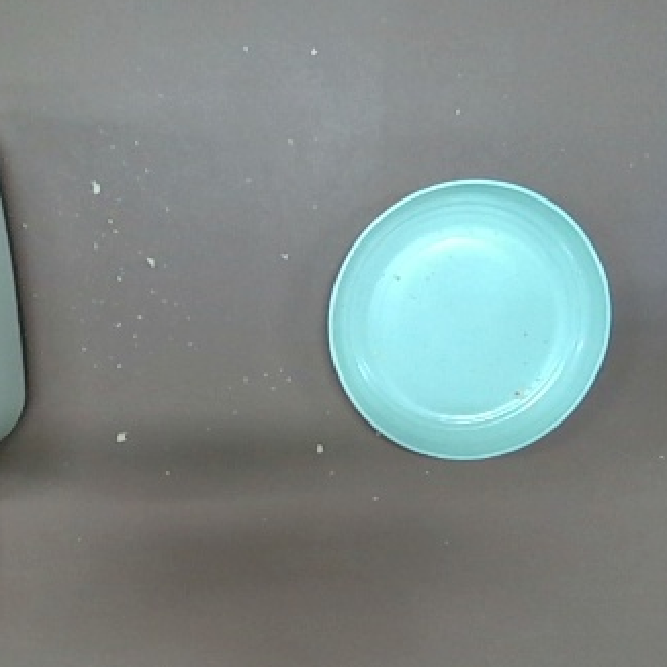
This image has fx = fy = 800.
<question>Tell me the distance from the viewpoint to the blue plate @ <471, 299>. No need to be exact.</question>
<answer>About 0.57 meters from the camera.</answer>
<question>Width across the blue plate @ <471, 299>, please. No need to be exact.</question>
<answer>Somewhere near 0.20 meters.</answer>
